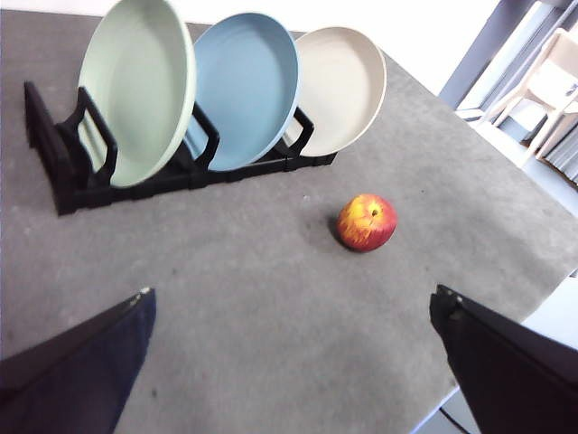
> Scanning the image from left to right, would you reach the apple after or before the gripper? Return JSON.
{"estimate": "after"}
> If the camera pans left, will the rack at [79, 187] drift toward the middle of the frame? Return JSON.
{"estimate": "yes"}
